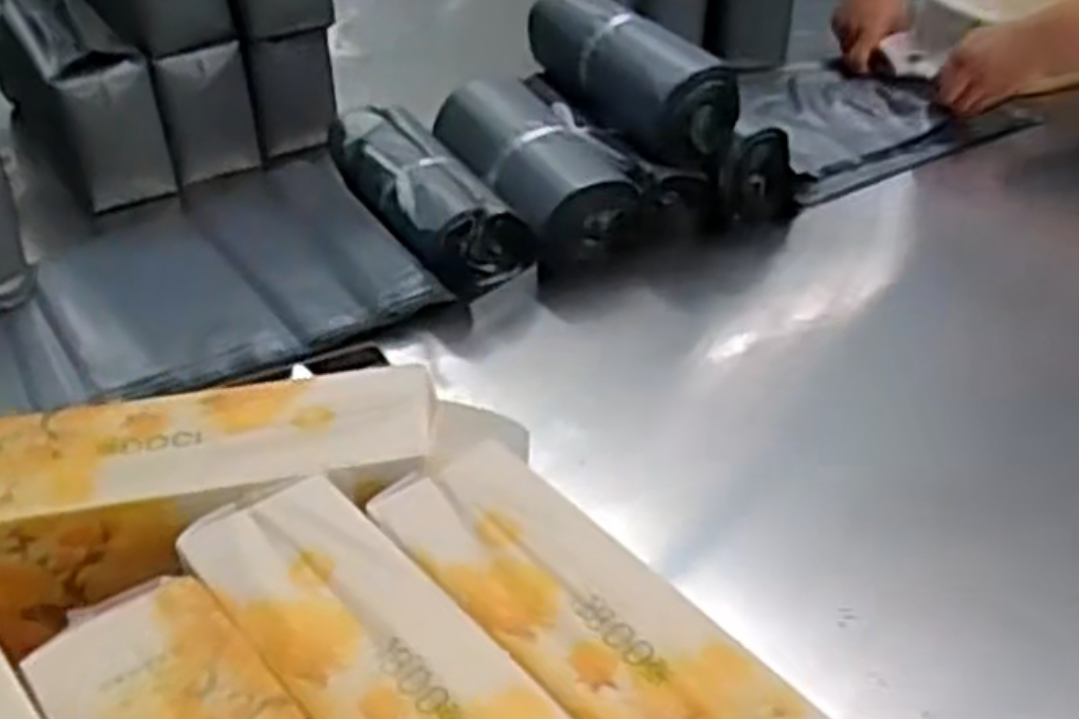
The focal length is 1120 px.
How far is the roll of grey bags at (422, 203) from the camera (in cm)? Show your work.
Edge pixels: (343, 115), (508, 281)
Physical size ≈ 21.4 cm
Apparent size = sqrt((508 - 343)^2 + (281 - 115)^2) = 234 px
Distance from the camera = focal length * physical size / apparent size = 1120 * 21.4 / 234 = 102.4 cm
